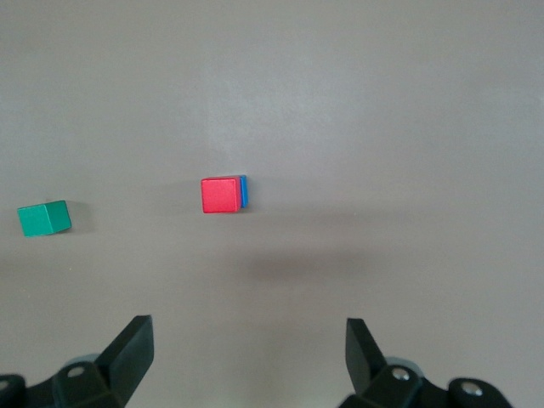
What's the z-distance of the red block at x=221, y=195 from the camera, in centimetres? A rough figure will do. About 47 cm.
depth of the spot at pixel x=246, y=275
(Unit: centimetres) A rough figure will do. About 59 cm.
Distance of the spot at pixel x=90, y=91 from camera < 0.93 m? Yep.
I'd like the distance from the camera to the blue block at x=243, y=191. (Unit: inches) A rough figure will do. About 20 in.
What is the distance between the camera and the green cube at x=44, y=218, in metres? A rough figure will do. About 0.53 m.
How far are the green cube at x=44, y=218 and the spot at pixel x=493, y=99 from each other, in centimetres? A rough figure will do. About 76 cm.
